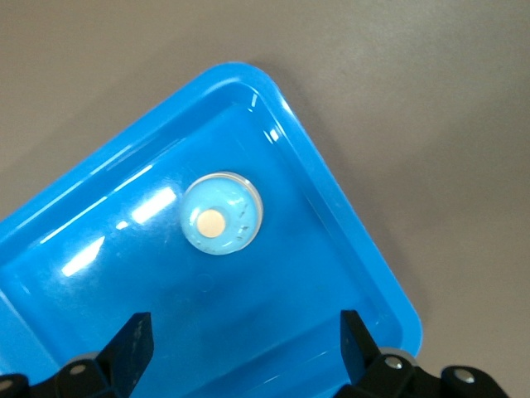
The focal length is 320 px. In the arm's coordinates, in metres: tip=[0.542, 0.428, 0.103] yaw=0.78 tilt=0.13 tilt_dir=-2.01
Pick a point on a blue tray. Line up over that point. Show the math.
Blue tray: at (245, 319)
Where the gripper would land: (267, 252)
Error right in the picture ≈ -0.019 m
Error up in the picture ≈ -0.061 m
Picture right, in the arm's axes = (cos(yaw), sin(yaw)) = (cos(0.78), sin(0.78)) = (0.711, 0.703)
Picture up, in the arm's axes = (-sin(yaw), cos(yaw)) = (-0.703, 0.711)
Move = error right · picture right + error up · picture up = -0.019 · (0.711, 0.703) + (-0.061) · (-0.703, 0.711) = (0.029, -0.057) m
New position = tip + move = (0.542, 0.428) + (0.029, -0.057) = (0.571, 0.371) m
Length of the move = √(0.029² + (-0.057)²) = 0.064 m
Lined up to begin with (within 0.02 m)? 0.064 ≥ 0.02, so no
